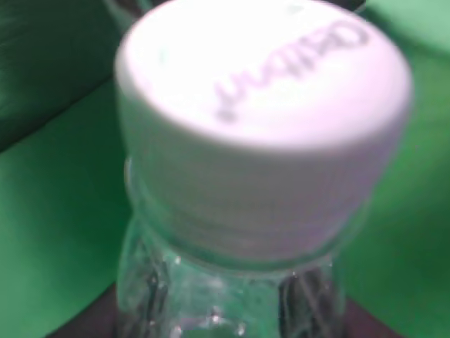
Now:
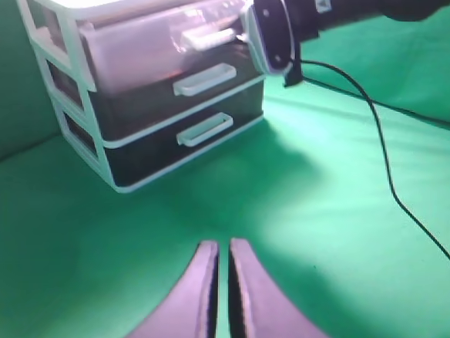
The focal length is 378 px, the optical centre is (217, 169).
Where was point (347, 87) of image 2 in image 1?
out of view
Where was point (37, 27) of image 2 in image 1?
out of view
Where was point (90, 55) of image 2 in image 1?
out of view
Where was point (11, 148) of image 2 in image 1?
[83, 86]
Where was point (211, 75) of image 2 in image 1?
out of view
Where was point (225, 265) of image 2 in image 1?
moved
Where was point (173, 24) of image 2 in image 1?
out of view
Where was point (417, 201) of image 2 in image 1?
out of view
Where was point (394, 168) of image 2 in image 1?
out of view
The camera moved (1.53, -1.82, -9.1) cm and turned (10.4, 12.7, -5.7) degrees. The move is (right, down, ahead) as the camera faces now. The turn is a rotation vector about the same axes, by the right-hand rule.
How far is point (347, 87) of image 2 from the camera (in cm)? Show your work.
Same point in image 1: out of view, so can't triangulate
Depth by eye ≈ 83.6 cm
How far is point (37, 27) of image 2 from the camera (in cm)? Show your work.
Same point in image 1: out of view, so can't triangulate
Depth by eye ≈ 60.7 cm
